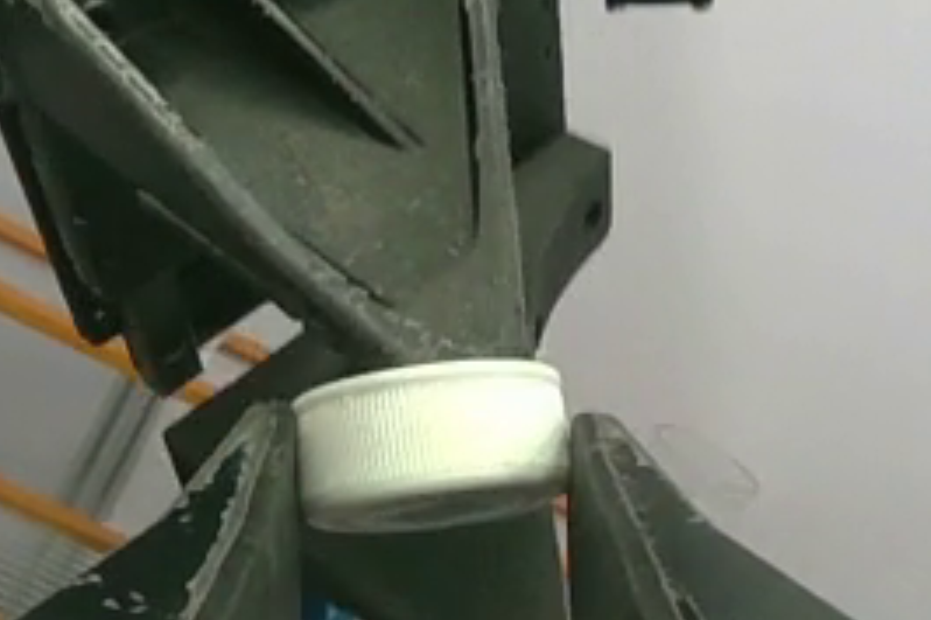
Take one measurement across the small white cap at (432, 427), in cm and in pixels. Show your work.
Real span ≈ 1.7 cm
Endpoints: (428, 367), (440, 528)
Apparent span = √((440 − 428)² + (528 − 367)²) = 161 px
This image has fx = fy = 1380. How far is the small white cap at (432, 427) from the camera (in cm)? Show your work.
Distance = focal length × real span ÷ apparent span = 1380 × 1.7 ÷ 161 = 14.6 cm
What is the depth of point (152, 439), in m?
1.018
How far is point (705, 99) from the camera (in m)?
0.841
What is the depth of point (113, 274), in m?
0.214
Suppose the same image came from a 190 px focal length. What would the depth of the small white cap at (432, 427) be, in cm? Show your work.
Distance = focal length × real span ÷ apparent span = 190 × 1.7 ÷ 161 = 2.0 cm
